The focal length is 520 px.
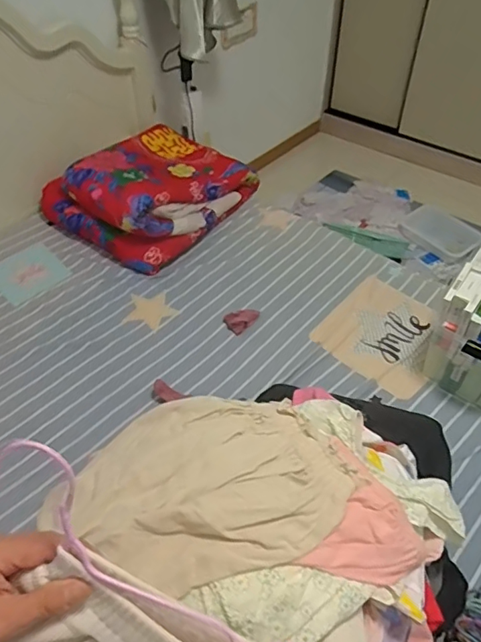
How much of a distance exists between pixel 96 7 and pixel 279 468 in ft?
5.629

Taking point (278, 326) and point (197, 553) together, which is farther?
point (278, 326)

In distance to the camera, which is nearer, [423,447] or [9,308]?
[423,447]

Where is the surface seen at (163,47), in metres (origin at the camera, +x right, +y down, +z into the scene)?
(-0.296, -1.044, 1.972)

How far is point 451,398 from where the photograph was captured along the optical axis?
1.308 meters

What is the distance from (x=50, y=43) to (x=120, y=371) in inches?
43.91

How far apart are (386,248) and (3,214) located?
1.575m

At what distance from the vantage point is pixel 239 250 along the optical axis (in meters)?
1.736

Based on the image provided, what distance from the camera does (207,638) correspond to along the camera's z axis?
36.8 cm

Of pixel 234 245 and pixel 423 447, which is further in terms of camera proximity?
pixel 234 245

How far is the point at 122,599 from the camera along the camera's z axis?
0.356 meters

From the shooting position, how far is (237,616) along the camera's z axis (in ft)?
1.941

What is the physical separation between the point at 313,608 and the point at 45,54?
176.4 centimetres

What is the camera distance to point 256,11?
8.027 feet

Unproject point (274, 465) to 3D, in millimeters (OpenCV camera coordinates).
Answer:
(46, 198, 706)

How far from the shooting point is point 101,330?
1.479 metres

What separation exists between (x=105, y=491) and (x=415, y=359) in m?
0.970

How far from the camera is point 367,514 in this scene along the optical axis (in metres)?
0.696

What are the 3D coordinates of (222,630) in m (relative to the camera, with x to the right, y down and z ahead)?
(-0.012, 0.216, 0.360)

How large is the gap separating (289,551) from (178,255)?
122.2 cm

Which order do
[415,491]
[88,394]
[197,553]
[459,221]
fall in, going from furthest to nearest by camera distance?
[459,221], [88,394], [415,491], [197,553]

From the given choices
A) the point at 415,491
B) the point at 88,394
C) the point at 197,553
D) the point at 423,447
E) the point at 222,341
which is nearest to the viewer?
the point at 197,553

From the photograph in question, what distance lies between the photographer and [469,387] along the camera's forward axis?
1.278 m
